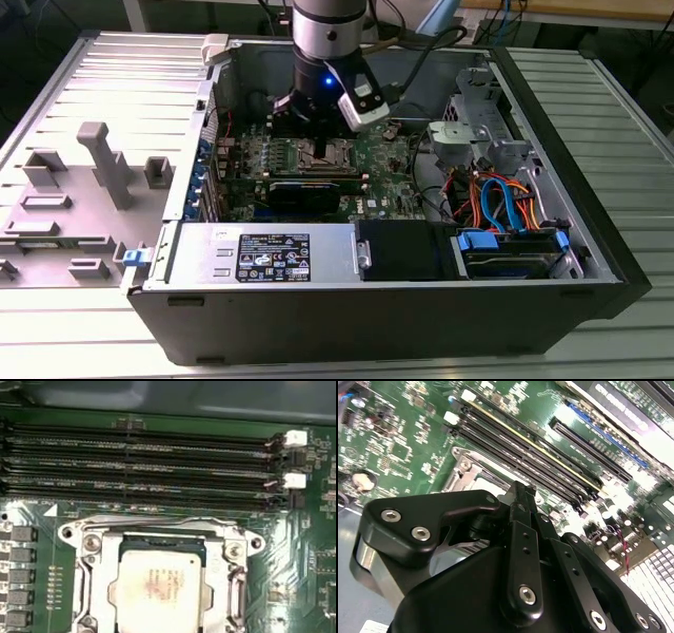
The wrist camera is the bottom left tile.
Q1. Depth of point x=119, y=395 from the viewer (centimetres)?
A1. About 21.0 cm from the camera.

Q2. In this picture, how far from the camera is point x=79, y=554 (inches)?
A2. Looks like 7.9 in.

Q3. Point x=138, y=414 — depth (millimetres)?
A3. Depth: 221 mm.

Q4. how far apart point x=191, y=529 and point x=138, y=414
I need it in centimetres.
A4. They're about 6.4 cm apart.

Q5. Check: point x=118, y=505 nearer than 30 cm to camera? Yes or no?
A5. yes

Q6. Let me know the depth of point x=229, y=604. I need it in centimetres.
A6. 20.5 cm.

